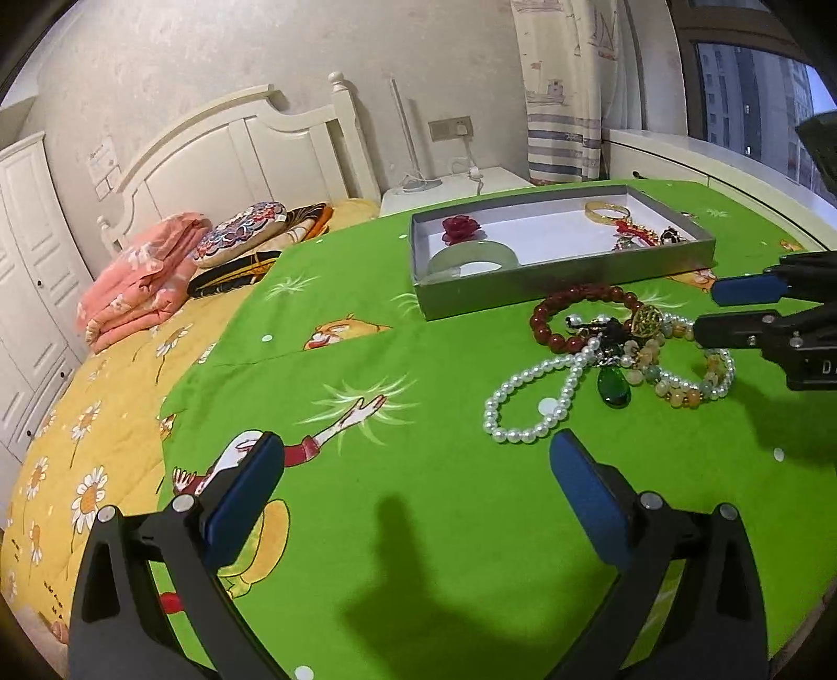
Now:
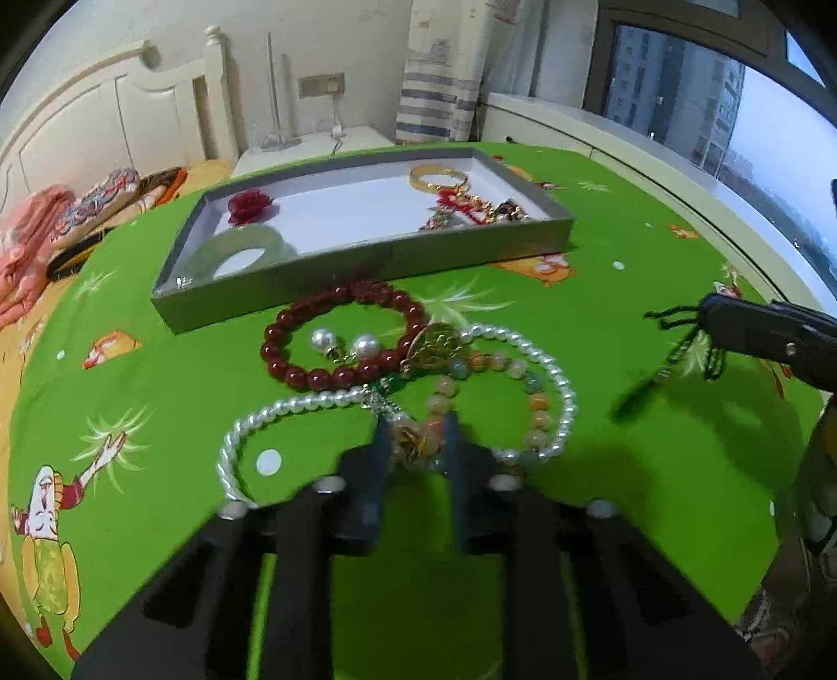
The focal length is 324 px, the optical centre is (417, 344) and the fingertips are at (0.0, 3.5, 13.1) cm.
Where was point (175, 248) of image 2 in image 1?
[413, 253]
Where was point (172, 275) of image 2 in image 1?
[421, 273]
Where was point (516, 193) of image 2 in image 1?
[669, 221]
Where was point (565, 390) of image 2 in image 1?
[727, 357]
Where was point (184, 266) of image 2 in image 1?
[426, 269]
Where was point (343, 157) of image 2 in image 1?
[520, 194]
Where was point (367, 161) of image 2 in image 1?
[543, 198]
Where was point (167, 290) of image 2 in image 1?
[433, 281]
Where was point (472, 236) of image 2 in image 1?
[654, 253]
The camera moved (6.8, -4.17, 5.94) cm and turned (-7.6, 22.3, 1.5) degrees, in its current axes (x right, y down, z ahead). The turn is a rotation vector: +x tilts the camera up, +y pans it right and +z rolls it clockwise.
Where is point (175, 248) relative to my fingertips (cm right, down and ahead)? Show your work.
In image 1: (413, 253)
Lens distortion: too large to triangulate
Depth ~ 17.8 cm
Right of the camera ~ -17.5 cm
Down from the camera ~ -6.9 cm
From the fingertips = (right, down, depth) - fingertips = (-17.5, -6.9, 17.8) - (0.0, 3.5, 13.1) = (-17.5, -10.4, 4.7) cm
Would the fingertips close on that exact spot? no
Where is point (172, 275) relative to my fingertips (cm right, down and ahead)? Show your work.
In image 1: (421, 273)
Lens distortion: too large to triangulate
Depth ~ 16.7 cm
Right of the camera ~ -16.3 cm
Down from the camera ~ -4.6 cm
From the fingertips = (right, down, depth) - fingertips = (-16.3, -4.6, 16.7) - (0.0, 3.5, 13.1) = (-16.3, -8.1, 3.6) cm
Would the fingertips close on that exact spot? no
